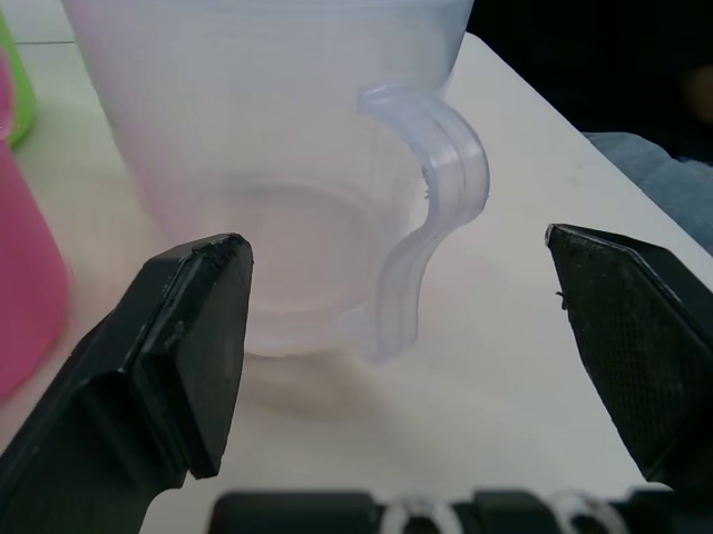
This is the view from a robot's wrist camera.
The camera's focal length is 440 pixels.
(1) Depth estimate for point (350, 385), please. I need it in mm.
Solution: Approx. 137 mm.
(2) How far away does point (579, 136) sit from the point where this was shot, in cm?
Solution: Approx. 28.4 cm.
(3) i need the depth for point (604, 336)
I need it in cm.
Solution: Approx. 7.6 cm.
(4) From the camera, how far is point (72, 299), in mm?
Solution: Approx. 150 mm.
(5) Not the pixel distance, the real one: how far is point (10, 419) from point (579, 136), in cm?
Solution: Approx. 32.0 cm.
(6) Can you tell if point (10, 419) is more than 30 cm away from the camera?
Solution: No.
